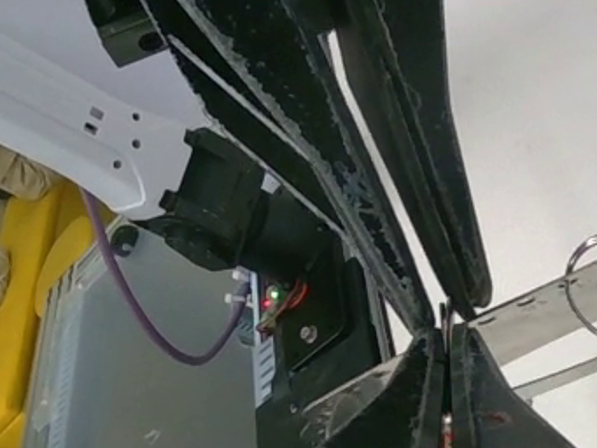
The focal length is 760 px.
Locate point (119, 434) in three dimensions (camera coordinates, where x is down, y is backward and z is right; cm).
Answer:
(20.9, -79.0, -17.1)

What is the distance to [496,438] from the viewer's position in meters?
0.085

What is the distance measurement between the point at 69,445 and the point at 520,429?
2.828ft

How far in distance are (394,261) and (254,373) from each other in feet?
1.668

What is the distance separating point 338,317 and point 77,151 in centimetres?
20.7

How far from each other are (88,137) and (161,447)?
0.313 meters

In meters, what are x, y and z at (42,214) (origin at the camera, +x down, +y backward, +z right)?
(-0.032, -3.036, -0.913)

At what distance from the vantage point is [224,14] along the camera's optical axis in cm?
12.6

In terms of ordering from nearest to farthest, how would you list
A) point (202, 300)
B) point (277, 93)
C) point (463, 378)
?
point (463, 378), point (277, 93), point (202, 300)

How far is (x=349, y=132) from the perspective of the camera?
13.4cm

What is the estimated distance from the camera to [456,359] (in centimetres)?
11.8

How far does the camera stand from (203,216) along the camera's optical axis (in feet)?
1.919

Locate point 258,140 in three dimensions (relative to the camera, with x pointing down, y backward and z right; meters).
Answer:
(-0.019, -0.177, -0.008)

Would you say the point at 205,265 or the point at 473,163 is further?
the point at 205,265

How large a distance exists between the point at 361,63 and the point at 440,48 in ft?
0.046

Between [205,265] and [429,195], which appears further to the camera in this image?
[205,265]

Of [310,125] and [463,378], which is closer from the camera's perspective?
[463,378]

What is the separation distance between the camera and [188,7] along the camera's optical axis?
5.05 inches

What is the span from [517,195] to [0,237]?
3.136 metres

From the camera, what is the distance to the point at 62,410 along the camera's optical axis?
0.936 meters

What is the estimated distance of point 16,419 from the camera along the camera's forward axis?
8.255ft

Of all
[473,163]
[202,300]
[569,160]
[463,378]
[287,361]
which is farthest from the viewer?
[202,300]

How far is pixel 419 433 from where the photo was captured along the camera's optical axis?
8.9 cm
